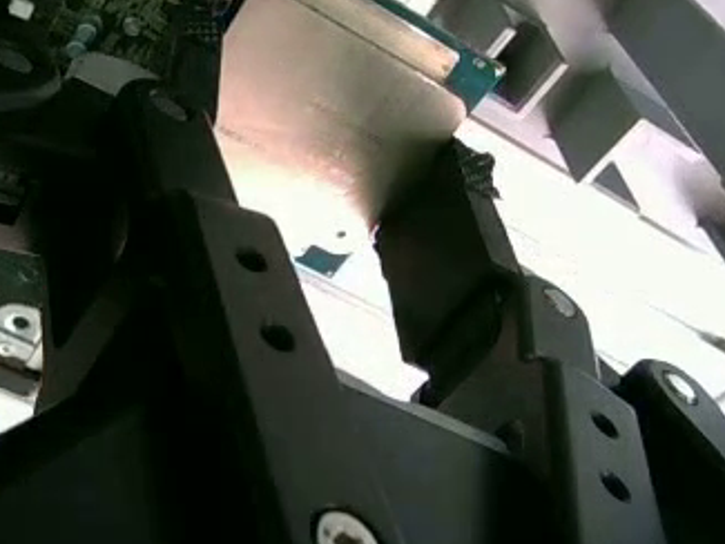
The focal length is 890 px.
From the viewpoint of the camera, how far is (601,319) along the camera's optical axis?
0.486 meters

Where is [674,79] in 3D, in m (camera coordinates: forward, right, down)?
(0.323, 0.110, -0.069)

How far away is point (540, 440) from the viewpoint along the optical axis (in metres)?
0.095

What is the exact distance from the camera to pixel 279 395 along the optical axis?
0.073m

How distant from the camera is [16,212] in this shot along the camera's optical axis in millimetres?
102

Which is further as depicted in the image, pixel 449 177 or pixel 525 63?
pixel 525 63

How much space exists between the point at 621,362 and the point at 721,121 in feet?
0.781

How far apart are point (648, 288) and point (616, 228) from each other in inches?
1.78

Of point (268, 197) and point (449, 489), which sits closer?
point (449, 489)

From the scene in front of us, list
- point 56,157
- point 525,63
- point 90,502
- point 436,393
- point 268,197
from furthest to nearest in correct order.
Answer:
1. point 525,63
2. point 268,197
3. point 436,393
4. point 56,157
5. point 90,502

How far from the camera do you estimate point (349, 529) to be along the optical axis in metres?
0.067

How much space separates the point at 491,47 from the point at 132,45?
141mm

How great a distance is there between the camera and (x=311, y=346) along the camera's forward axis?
0.264ft

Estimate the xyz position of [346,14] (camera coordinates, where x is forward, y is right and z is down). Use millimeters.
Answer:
(137, -2, -41)

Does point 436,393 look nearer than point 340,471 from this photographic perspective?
No

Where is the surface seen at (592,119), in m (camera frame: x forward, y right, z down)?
(0.382, 0.096, -0.065)

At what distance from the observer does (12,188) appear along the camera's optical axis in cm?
9.9

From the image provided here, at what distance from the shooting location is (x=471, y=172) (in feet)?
0.480

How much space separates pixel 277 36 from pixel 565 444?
3.04 inches

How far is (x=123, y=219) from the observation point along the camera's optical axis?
0.322 ft

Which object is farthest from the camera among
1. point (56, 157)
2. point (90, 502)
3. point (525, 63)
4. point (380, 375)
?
point (380, 375)

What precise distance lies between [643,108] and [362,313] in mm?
175

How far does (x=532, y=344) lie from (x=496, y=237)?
27mm
